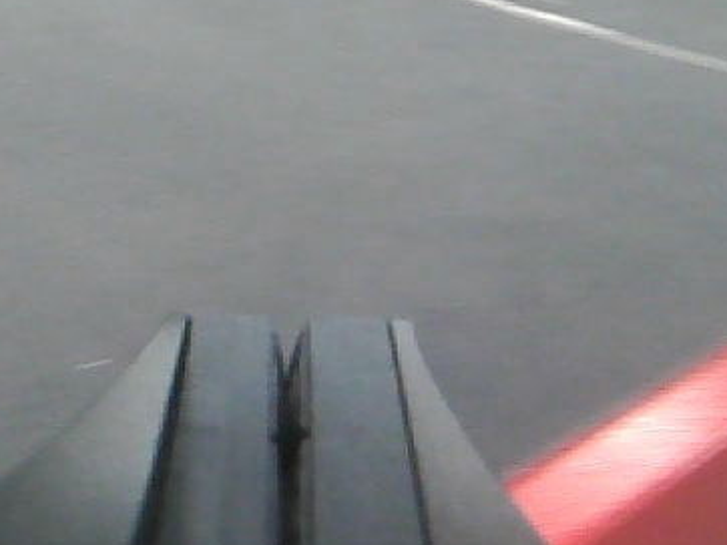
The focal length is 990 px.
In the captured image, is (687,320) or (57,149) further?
(57,149)

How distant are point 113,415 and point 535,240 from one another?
0.41 m

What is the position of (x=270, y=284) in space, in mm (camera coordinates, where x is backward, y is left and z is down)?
(-436, 41, 5)

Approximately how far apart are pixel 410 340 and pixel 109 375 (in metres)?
0.27

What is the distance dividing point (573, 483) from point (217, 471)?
242mm

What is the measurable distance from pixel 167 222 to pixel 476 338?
0.17 meters

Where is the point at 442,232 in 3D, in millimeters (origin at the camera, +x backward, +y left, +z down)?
(-495, -39, -20)

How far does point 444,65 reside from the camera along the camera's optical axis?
76.0cm

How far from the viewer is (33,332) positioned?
387 millimetres

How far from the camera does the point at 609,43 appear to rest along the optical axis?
84.3 cm

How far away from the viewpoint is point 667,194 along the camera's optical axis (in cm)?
56.4

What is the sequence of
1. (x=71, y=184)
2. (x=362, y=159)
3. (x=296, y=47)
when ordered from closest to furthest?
(x=71, y=184) → (x=362, y=159) → (x=296, y=47)

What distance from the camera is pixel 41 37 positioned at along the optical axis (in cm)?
77.4

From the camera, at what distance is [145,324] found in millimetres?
398

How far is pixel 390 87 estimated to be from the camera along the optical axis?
70.5 centimetres

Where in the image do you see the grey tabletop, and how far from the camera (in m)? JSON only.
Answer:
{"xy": [49, 137], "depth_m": 0.576}

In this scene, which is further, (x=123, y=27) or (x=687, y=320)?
(x=123, y=27)

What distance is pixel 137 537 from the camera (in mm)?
81
